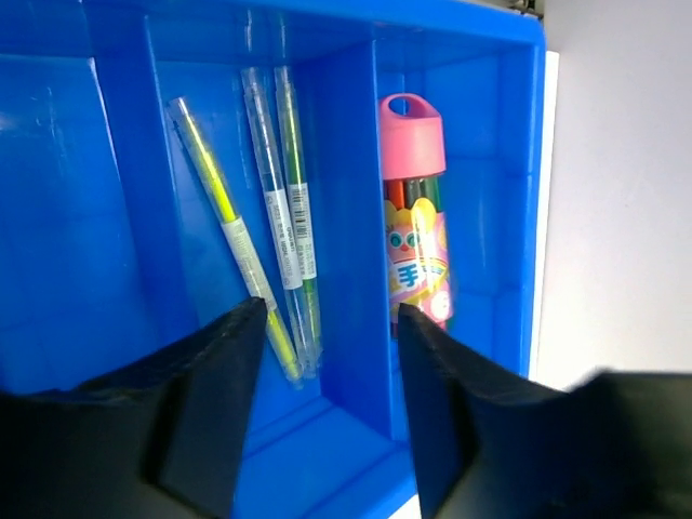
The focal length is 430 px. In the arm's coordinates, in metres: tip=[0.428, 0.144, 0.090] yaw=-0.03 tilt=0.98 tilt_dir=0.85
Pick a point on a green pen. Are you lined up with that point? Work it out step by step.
Green pen: at (287, 105)
Where the gripper would land, going straight down: (234, 278)
Gap right in the picture ≈ 0.025 m
Gap up in the picture ≈ 0.079 m
Picture right, in the arm's axes = (cos(yaw), sin(yaw)) = (cos(-0.03), sin(-0.03)) = (1.000, -0.030)
Picture up, in the arm's axes = (-sin(yaw), cos(yaw)) = (0.030, 1.000)
Move = gap right × picture right + gap up × picture up = 0.025 × (1.000, -0.030) + 0.079 × (0.030, 1.000) = (0.027, 0.078) m
Goal = tip + move = (0.428, 0.144) + (0.027, 0.078) = (0.455, 0.222) m
Distance to move = √(0.027² + 0.078²) = 0.083 m
Lined up (within 0.02 m)? 0.083 ≥ 0.02, so no
